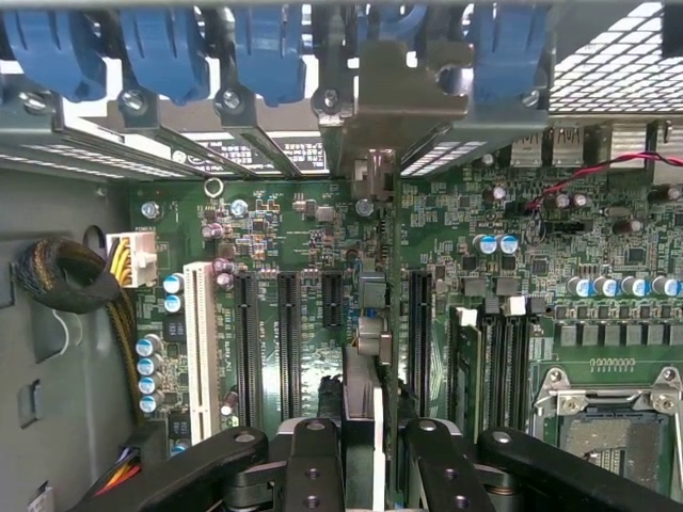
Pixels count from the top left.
I'd like to know which is nearer the camera: the spot at column 518, row 180 or the spot at column 651, row 93. spot at column 651, row 93
In this picture, how far from the camera is the spot at column 528, row 37 in cm? 7.0
What margin of depth does the spot at column 607, row 126 have over the spot at column 239, row 123 in cm? 7.7
is the spot at column 446, row 27 further away than 10 centimeters from cam No
The spot at column 526, row 283 — depth in cm? 19.9
The spot at column 239, row 123 to the spot at column 607, row 126, how far in cm? 15.1
